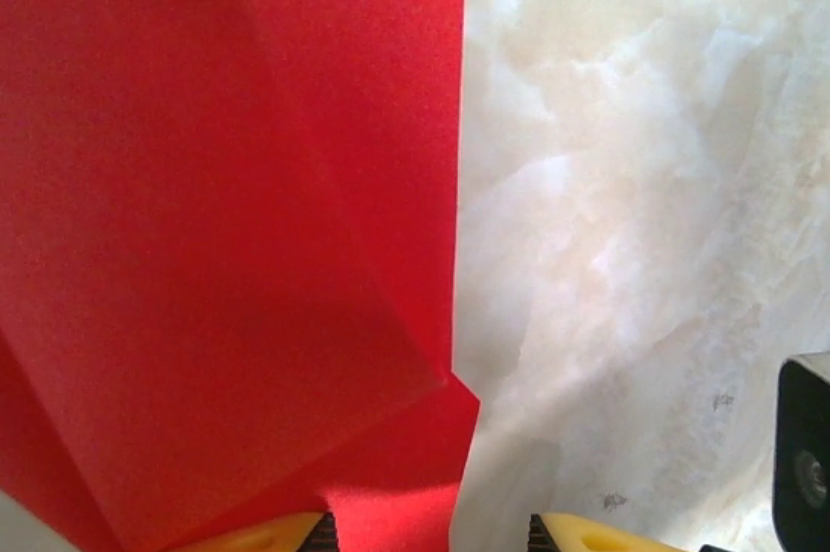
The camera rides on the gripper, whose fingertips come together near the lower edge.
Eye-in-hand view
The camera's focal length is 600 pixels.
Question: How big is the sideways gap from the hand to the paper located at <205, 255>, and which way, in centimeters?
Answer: 2.4 cm left.

